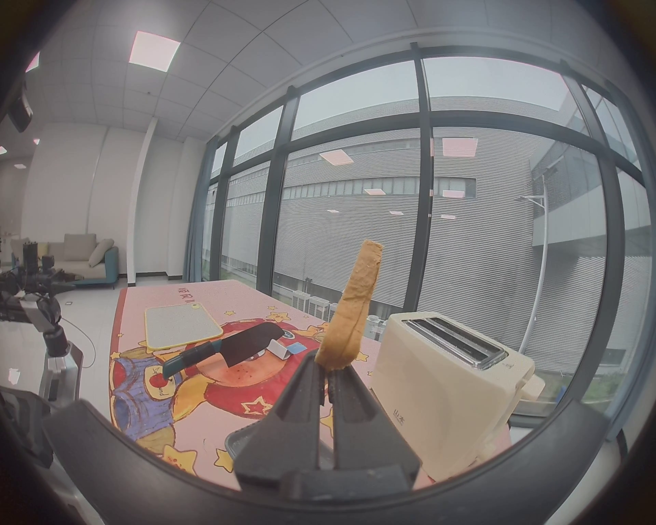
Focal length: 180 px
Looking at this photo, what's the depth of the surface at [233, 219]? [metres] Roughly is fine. 2.39 metres
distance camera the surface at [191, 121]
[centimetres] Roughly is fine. 200 centimetres
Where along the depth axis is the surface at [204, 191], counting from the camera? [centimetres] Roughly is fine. 276 centimetres
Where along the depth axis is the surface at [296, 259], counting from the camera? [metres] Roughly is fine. 1.67 metres
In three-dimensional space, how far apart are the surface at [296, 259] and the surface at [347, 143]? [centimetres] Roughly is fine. 114 centimetres
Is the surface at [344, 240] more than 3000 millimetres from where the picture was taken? no
